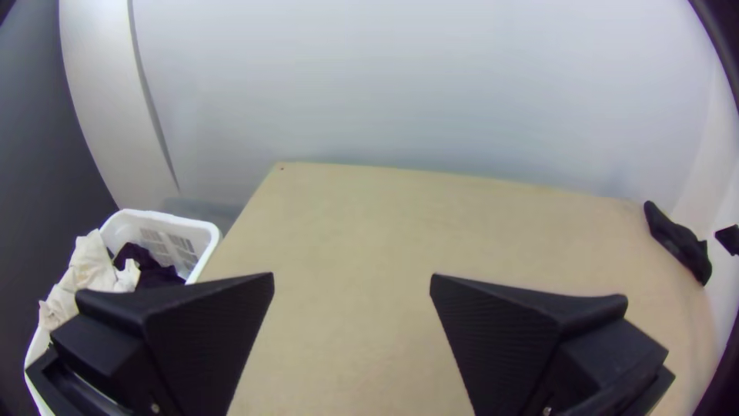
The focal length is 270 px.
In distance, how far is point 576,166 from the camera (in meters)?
0.47

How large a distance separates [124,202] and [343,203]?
1.04m

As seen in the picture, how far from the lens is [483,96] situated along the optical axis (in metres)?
0.44

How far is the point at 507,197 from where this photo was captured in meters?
0.45

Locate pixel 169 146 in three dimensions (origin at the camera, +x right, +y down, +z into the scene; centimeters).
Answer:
(-52.2, -19.1, 61.9)

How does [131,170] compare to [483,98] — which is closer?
[483,98]

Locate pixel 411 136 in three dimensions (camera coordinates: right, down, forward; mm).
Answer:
(124, -156, 518)

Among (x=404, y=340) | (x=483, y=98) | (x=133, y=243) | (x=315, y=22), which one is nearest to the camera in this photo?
(x=404, y=340)

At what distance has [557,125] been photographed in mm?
432

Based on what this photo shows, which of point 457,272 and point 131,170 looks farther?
point 131,170

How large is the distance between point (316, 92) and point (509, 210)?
1.419 feet

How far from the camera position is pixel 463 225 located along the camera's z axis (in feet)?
1.33

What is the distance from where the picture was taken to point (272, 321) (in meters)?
0.29

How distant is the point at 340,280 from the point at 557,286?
32.3 cm

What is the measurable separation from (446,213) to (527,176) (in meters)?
0.29

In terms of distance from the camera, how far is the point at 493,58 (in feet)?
1.26

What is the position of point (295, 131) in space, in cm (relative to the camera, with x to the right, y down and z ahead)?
(-11.8, -17.6, 54.5)

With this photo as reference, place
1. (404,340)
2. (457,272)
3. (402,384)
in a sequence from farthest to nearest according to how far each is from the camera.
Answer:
(457,272), (404,340), (402,384)

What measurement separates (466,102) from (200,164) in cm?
67.3

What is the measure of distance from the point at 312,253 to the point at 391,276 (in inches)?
4.62

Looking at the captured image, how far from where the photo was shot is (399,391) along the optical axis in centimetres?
22.6

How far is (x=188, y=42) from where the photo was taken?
41.8 centimetres

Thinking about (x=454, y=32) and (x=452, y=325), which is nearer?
(x=452, y=325)
